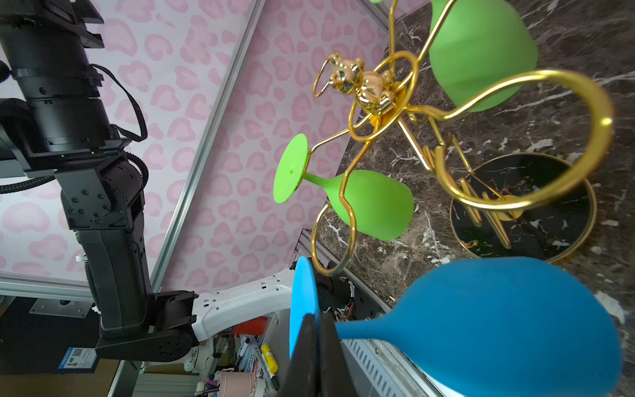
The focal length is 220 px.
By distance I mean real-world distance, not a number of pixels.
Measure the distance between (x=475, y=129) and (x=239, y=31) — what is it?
61.4 cm

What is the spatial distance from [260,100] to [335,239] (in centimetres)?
44.4

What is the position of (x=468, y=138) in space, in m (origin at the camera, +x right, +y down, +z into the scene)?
(0.278, -0.104, 0.405)

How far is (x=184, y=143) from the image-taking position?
60.0 centimetres

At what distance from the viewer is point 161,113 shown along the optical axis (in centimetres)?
56.7

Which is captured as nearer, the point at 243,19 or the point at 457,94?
the point at 457,94

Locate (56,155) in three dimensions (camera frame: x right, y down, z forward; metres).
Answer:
(-0.279, -0.045, 0.238)

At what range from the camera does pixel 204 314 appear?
381 mm

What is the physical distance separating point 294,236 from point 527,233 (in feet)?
2.083

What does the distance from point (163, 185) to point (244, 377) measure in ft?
1.937

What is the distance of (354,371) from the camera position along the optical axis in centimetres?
45.7

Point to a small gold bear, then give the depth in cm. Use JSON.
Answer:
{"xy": [358, 82], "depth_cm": 15.6}

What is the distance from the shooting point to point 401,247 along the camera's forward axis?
45.3cm

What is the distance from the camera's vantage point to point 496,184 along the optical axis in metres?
0.329

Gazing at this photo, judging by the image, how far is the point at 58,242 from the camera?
53.1 centimetres

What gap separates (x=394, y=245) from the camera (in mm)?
470

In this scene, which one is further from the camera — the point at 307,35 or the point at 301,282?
the point at 307,35

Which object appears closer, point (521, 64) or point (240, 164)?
point (521, 64)
